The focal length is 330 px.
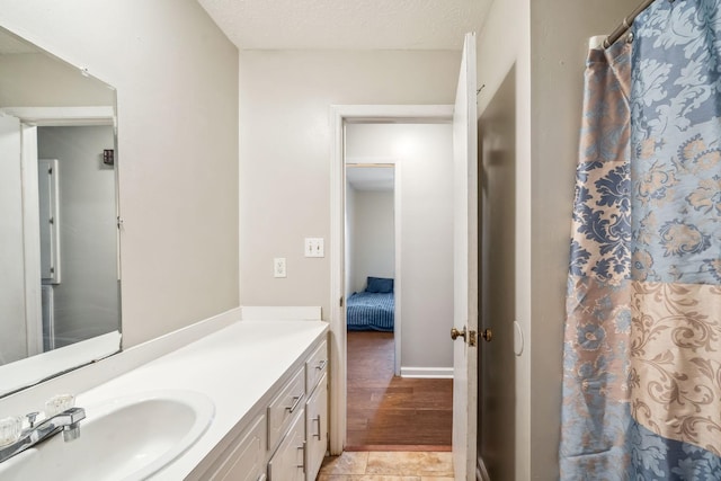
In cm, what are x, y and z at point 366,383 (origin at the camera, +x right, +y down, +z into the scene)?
(6, 129, 296)

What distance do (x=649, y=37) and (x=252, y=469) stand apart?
5.26 feet

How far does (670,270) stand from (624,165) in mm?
350

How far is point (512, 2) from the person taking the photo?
127cm

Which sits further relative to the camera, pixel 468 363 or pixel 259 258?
pixel 259 258

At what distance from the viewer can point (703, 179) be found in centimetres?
77

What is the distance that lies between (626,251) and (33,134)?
5.58ft

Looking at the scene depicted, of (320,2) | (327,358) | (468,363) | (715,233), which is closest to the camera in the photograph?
(715,233)

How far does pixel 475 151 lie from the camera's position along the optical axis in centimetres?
128

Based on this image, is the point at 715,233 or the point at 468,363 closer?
the point at 715,233

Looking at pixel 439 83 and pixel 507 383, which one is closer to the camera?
pixel 507 383

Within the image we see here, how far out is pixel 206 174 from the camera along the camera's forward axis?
1.66 meters

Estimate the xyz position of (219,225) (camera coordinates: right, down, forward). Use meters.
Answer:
(-0.76, -0.08, 1.77)

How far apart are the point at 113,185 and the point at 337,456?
1826 mm

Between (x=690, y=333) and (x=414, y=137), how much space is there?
255cm

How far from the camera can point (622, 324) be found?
38.8 inches

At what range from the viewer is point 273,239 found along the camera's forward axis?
1.98 metres

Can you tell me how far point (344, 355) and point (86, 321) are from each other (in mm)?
1300

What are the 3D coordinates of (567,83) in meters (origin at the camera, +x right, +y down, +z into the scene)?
(0.67, -0.51, 1.07)

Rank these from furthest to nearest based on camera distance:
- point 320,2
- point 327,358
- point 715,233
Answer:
1. point 327,358
2. point 320,2
3. point 715,233

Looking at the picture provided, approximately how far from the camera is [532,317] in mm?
1090

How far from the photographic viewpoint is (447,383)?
2920 millimetres

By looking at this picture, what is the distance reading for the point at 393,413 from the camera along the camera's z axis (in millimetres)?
2428
